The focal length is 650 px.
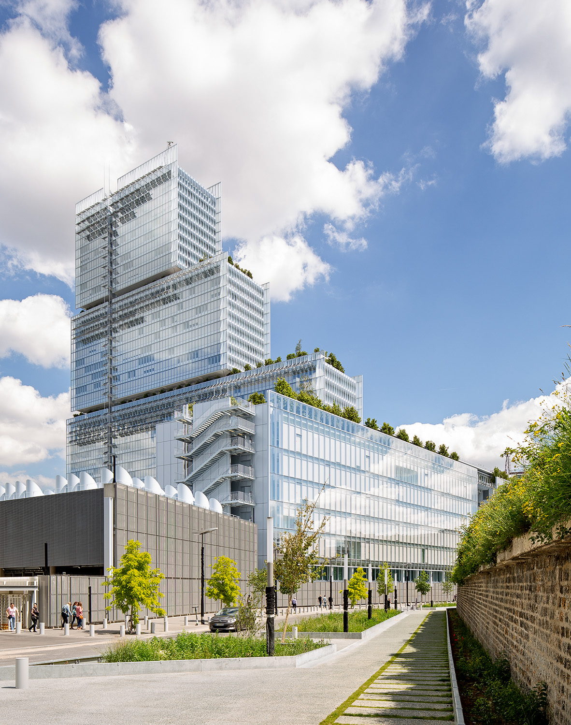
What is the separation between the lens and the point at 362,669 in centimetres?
1994

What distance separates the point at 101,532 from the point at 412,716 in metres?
36.4

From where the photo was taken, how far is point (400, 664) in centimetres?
2117

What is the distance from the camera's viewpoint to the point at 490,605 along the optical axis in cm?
1986

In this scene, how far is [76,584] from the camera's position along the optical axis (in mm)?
40938

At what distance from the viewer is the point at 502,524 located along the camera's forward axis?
13844 mm

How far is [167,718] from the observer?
473 inches

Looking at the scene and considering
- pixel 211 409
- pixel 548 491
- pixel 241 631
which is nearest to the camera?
pixel 548 491

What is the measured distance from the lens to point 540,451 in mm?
9539

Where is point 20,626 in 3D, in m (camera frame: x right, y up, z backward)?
(-14.71, -14.63, -36.31)

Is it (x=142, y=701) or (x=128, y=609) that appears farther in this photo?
(x=128, y=609)

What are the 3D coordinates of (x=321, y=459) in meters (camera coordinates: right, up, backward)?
(4.28, -11.43, -76.81)

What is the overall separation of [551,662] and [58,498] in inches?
1785

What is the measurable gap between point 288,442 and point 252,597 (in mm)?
43992

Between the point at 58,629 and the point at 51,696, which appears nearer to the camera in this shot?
the point at 51,696

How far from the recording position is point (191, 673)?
19.4 metres

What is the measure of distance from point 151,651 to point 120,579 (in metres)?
13.8

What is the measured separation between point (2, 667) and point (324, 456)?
60.6 meters

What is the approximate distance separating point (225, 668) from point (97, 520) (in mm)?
27399

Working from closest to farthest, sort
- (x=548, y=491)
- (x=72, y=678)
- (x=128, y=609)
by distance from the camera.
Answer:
(x=548, y=491), (x=72, y=678), (x=128, y=609)

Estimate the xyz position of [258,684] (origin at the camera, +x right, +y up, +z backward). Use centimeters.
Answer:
(-70, -825, -1678)

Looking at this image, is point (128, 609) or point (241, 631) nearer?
point (241, 631)

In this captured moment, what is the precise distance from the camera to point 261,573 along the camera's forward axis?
35500 millimetres
